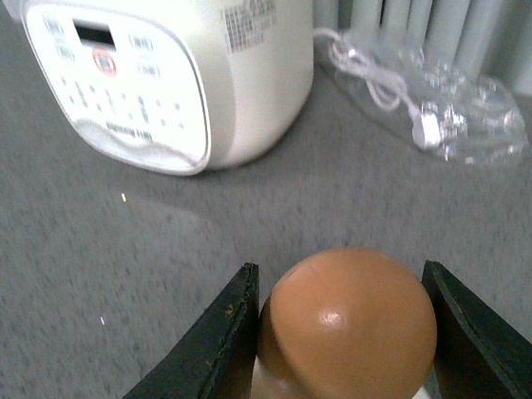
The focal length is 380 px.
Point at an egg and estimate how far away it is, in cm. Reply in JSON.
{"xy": [346, 345], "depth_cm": 7.7}
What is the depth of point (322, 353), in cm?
7.8
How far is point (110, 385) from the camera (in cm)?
21.6
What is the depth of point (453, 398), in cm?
8.0
